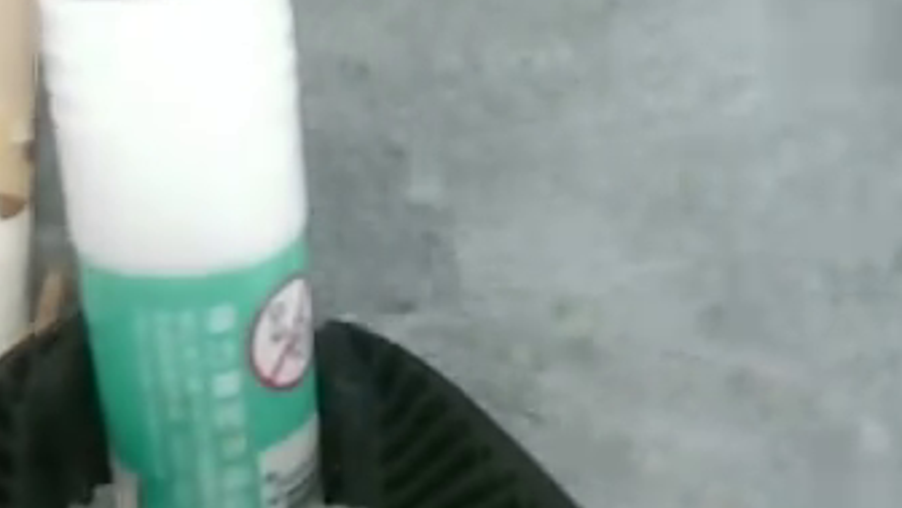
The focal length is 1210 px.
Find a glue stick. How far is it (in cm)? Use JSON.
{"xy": [170, 68], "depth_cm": 10.4}
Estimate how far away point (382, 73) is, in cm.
12.2
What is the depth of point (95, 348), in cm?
11.8
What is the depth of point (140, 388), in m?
0.115
